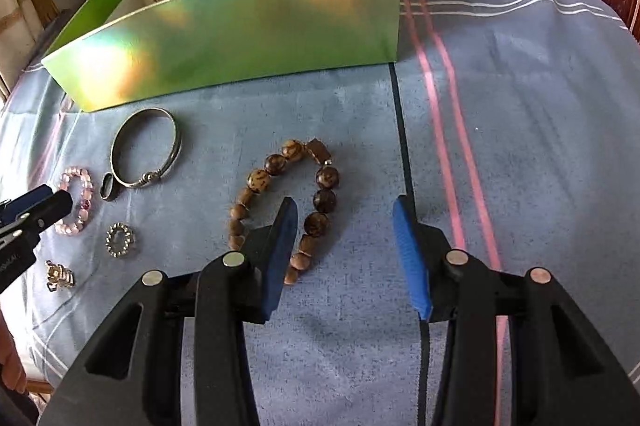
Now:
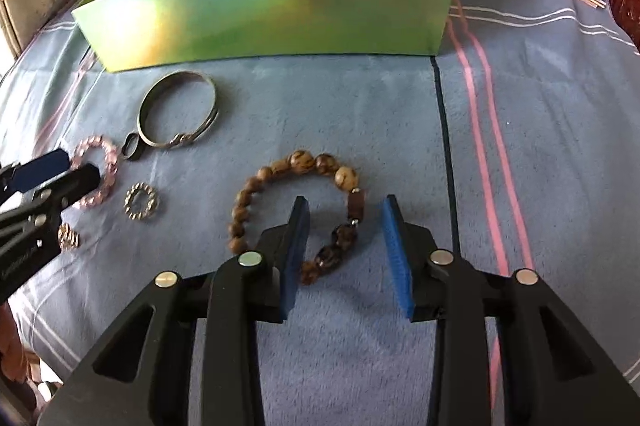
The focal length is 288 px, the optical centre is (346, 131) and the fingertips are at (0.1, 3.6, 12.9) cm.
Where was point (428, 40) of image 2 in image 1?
[383, 47]
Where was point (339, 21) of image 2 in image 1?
[293, 38]
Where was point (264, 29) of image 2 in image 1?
[221, 56]
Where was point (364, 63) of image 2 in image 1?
[318, 80]
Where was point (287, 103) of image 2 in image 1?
[243, 132]
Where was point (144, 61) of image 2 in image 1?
[115, 99]
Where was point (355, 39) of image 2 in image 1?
[309, 55]
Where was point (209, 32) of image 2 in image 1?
[171, 64]
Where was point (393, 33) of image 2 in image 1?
[344, 46]
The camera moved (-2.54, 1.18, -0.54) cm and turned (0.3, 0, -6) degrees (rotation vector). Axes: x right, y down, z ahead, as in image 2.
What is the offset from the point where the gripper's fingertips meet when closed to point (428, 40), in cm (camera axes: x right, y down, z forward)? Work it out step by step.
Match in image 1: (383, 47)
Lens distortion: too large to triangulate
Depth ~ 17.5 cm
Right of the camera ~ 5.3 cm
Down from the camera ~ -5.9 cm
Offset = (right, down, depth) - fingertips = (5.3, -5.9, 17.5) - (0.1, 3.6, 12.9) = (5.2, -9.5, 4.6) cm
Between the fingers? no
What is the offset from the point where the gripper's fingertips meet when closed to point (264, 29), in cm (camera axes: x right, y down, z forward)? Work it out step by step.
Match in image 1: (221, 56)
Lens distortion: too large to triangulate
Depth ~ 16.8 cm
Right of the camera ~ -5.2 cm
Down from the camera ~ -6.4 cm
Offset = (right, down, depth) - fingertips = (-5.2, -6.4, 16.8) - (0.1, 3.6, 12.9) = (-5.3, -10.0, 3.9) cm
Between the fingers? no
